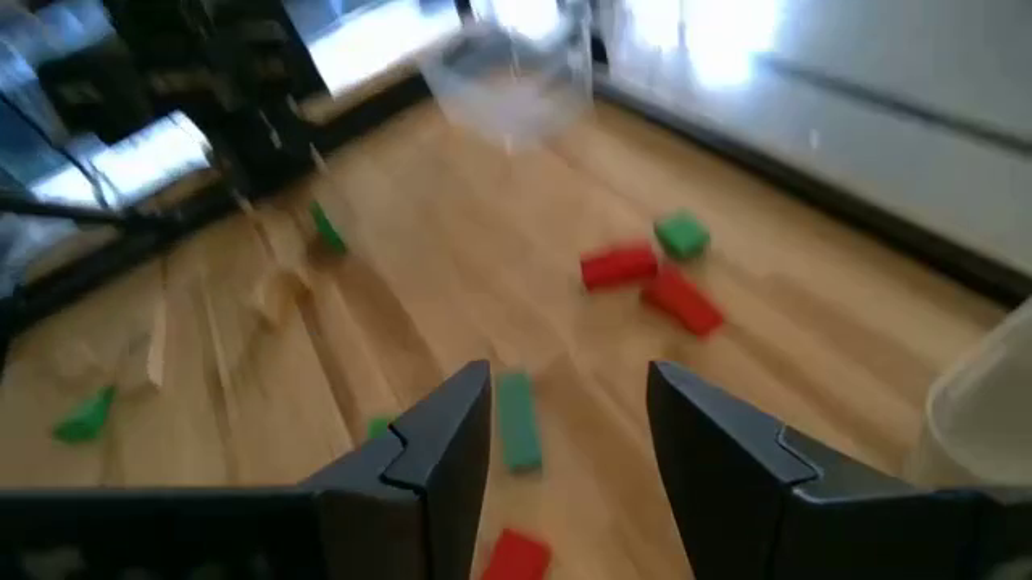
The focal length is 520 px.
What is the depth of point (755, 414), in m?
0.080
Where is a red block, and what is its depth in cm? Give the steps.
Pixel: (671, 292)
Edge pixels: (654, 279), (715, 329)
Apparent size = sqrt((715 - 654)^2 + (329 - 279)^2) = 79 px
True size ≈ 5.8 cm
Distance = focal length * true size / apparent size = 520 * 5.8 / 79 = 38.2 cm
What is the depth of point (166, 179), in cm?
74.6
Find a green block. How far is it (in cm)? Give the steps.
Pixel: (521, 442)
Edge pixels: (512, 372), (524, 470)
Apparent size = sqrt((524 - 512)^2 + (470 - 372)^2) = 99 px
True size ≈ 7.3 cm
Distance = focal length * true size / apparent size = 520 * 7.3 / 99 = 38.3 cm
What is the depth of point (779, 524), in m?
0.060
